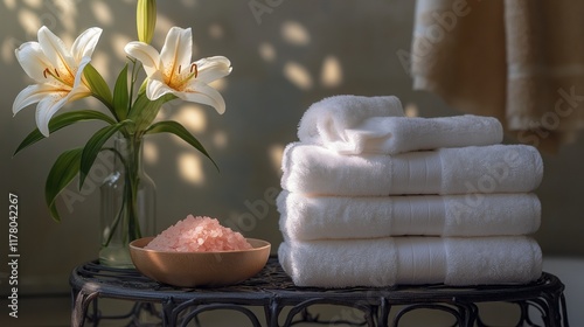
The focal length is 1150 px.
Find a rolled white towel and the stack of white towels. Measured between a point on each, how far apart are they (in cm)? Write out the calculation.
Rolled white towel: at (407, 216), depth ≈ 140.9 cm
Stack of white towels: at (405, 199), depth ≈ 142.3 cm
Offset in the image plane ≈ 2.1 cm
Depth offset = 142.3 - 140.9 = 1.4 cm
Straight-line distance = sqrt(offset in the image plane^2 + depth offset^2) = sqrt(2.1^2 + 1.4^2) = 2.5 cm
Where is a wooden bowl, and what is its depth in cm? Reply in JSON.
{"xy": [200, 264], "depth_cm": 137.8}
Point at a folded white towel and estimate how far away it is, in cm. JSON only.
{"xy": [411, 262], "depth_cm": 140.1}
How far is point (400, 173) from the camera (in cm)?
140.7
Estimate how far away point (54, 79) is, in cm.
148.0
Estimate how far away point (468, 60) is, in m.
1.727
